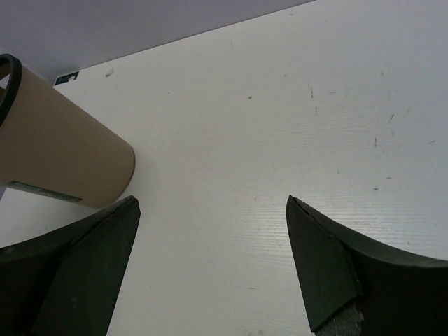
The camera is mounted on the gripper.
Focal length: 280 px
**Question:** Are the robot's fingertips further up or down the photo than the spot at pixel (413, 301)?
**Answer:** In the photo, the robot's fingertips appear further up.

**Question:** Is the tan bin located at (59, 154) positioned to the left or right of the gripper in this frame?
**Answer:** Left, judging by the image.

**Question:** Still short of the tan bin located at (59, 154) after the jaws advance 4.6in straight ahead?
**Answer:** Yes.

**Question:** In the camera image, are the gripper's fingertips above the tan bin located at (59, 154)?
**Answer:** No.

